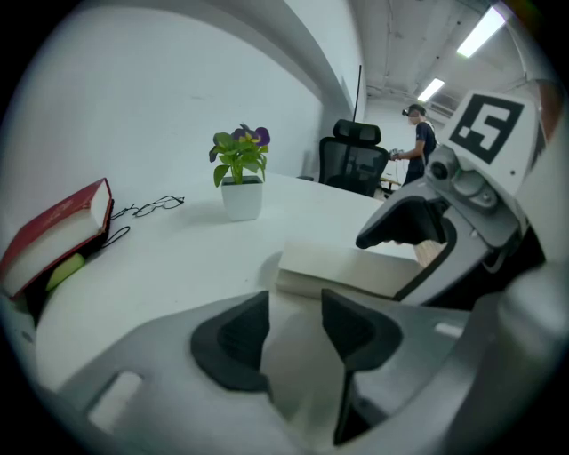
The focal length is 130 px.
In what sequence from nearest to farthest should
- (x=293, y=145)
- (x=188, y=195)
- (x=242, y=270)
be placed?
(x=242, y=270)
(x=188, y=195)
(x=293, y=145)

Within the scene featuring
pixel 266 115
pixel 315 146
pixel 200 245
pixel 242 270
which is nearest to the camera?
pixel 242 270

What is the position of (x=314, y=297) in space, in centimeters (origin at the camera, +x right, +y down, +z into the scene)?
(2.4, 6.6, 11.6)

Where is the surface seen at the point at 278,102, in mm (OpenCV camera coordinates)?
(-46, -605, 515)

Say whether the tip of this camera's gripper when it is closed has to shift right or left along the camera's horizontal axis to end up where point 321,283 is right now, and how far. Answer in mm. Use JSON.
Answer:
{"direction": "right", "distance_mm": 22}

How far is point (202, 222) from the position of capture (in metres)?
0.211

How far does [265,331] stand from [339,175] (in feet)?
3.336

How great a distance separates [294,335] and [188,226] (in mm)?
223

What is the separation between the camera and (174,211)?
23.7 centimetres

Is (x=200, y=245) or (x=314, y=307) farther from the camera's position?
(x=200, y=245)

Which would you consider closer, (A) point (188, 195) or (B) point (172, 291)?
(B) point (172, 291)

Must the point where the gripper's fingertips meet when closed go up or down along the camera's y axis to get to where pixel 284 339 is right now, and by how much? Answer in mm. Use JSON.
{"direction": "down", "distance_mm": 34}

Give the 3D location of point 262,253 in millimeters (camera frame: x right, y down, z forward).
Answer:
(-32, 34, 166)

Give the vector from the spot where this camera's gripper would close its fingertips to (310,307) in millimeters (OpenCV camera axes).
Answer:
(13, 20, 2)

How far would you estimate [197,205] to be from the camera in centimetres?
26.3

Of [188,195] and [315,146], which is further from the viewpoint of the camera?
[315,146]

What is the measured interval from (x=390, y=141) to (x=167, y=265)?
4329mm

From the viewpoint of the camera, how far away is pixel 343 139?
31.97 inches

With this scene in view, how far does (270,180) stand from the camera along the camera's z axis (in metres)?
0.458

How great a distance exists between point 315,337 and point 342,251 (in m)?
0.083

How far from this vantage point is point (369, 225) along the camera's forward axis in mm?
149

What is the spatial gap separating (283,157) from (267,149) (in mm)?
614

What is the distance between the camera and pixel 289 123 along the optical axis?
0.651m

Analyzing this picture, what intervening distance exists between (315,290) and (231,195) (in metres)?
0.170

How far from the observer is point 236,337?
6.4 centimetres

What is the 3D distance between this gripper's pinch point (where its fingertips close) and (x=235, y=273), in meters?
0.071

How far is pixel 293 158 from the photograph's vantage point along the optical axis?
840mm
